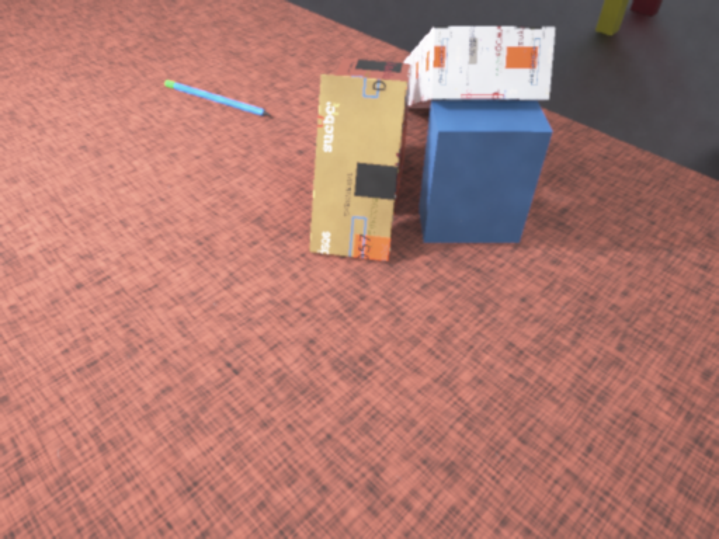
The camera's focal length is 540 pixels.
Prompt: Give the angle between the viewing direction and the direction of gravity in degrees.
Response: 45

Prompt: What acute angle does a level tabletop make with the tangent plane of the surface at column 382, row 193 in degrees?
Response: 60

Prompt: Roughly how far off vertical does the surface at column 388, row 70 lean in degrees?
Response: 90

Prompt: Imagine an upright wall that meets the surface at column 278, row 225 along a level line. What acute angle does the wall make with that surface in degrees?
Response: 90

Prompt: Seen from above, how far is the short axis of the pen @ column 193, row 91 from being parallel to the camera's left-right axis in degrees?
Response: 62

